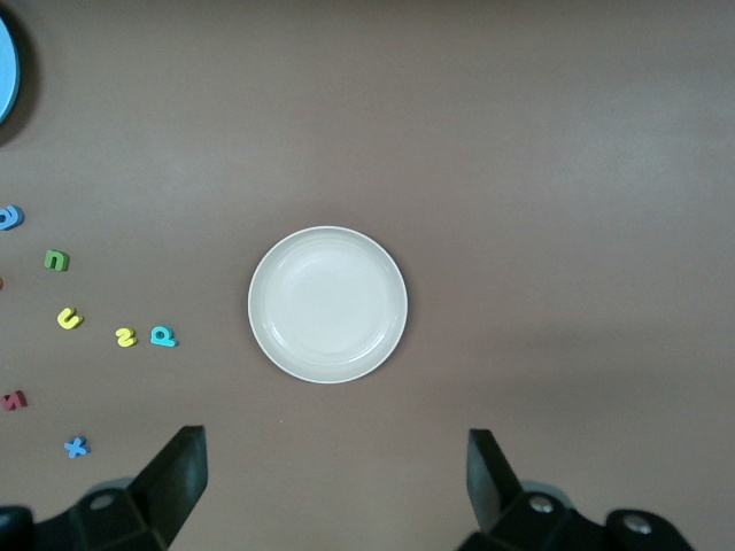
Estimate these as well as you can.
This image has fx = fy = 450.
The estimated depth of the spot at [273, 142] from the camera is 559 mm.
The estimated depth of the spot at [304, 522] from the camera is 608 mm.
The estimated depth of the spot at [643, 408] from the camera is 589 mm.
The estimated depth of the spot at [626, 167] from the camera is 560 mm.
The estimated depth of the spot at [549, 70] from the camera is 549 mm.
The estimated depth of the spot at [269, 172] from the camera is 562 mm.
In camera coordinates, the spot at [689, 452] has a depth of 594 mm.
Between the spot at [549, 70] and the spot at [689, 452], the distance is 538 mm.
